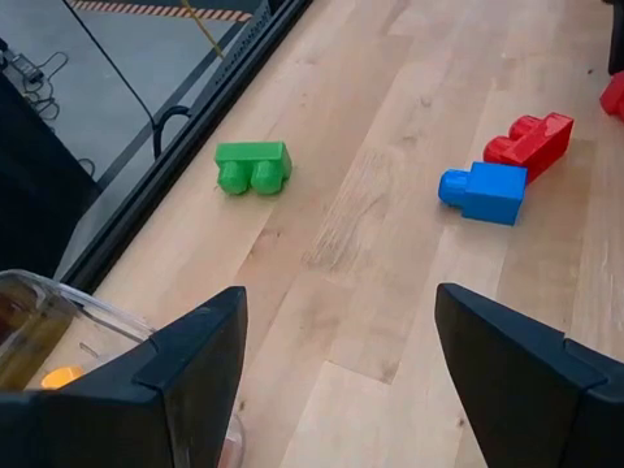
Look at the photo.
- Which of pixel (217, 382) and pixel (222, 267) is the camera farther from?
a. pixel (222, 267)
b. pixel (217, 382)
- a. pixel (222, 267)
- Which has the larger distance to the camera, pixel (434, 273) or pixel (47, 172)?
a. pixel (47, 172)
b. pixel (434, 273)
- a. pixel (47, 172)
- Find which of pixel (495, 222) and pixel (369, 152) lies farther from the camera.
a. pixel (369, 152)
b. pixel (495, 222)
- a. pixel (369, 152)
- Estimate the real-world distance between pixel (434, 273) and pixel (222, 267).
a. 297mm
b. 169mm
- b. 169mm
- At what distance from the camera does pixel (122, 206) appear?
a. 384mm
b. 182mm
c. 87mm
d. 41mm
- a. 384mm
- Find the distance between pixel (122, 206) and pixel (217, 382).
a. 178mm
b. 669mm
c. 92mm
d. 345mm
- d. 345mm
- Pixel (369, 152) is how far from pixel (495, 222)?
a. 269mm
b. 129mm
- b. 129mm
